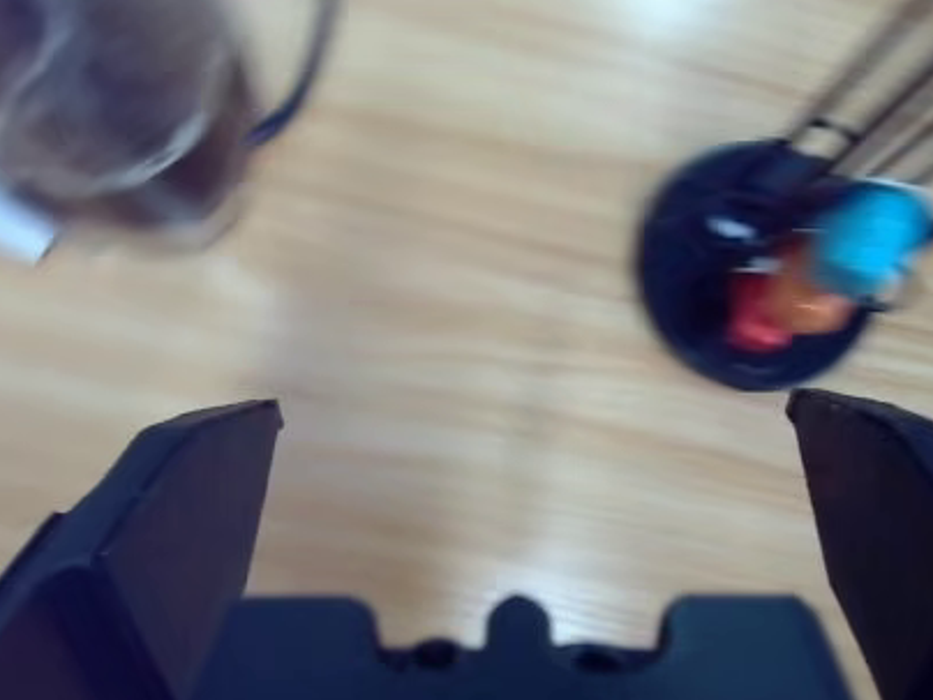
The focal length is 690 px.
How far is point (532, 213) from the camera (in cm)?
29.0
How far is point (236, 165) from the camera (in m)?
0.26
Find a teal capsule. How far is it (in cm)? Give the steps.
Pixel: (874, 229)
Opposite edges: (818, 219), (913, 254)
Span in the image = √((913 − 818)² + (254 − 219)²) = 101 px
Physical span ≈ 2.8 cm
Distance = focal length × physical span ÷ span in the image = 690 × 2.8 ÷ 101 = 19.1 cm
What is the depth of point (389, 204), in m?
0.28
